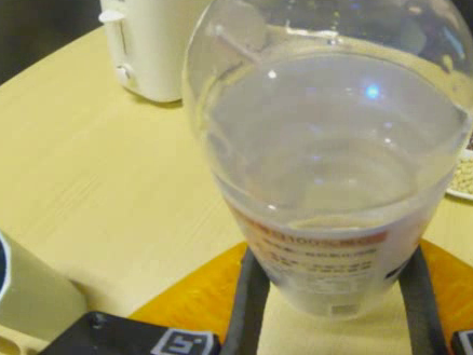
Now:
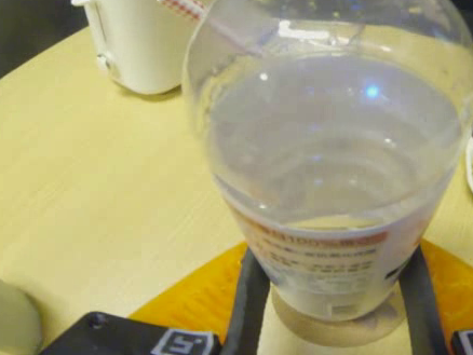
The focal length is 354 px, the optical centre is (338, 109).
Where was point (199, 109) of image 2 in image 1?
moved
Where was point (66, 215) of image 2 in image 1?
[97, 205]
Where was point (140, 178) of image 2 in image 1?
[165, 172]
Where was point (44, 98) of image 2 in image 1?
[54, 102]
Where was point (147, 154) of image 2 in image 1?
[168, 153]
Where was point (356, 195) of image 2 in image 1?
moved
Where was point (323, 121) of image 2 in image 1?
moved
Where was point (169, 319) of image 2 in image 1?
on the gripper
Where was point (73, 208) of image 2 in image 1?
[104, 199]
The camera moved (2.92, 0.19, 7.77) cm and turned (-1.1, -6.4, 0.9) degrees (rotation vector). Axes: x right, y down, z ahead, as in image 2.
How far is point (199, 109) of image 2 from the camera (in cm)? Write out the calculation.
Same point in image 1: it moved, so can't triangulate
Estimated depth ~ 6.5 cm
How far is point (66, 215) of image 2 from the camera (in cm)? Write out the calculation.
Same point in image 1: (97, 205)
Lens distortion: too large to triangulate
Estimated depth ~ 21.5 cm
